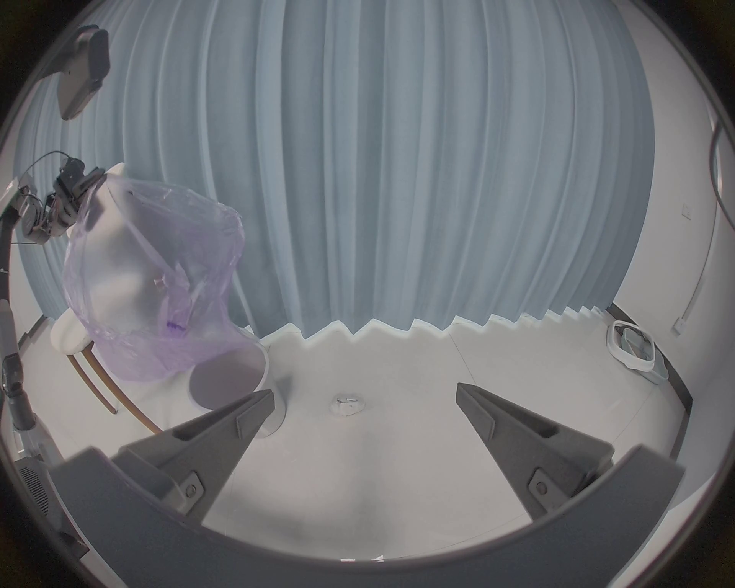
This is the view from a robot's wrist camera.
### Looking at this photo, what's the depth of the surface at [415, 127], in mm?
422 mm

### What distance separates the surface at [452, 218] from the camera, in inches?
22.5 in

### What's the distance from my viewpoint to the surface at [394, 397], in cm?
56.2 cm

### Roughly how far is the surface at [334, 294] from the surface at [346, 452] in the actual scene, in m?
0.532 m

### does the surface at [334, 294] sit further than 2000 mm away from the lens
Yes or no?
No

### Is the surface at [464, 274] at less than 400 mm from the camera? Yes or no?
No

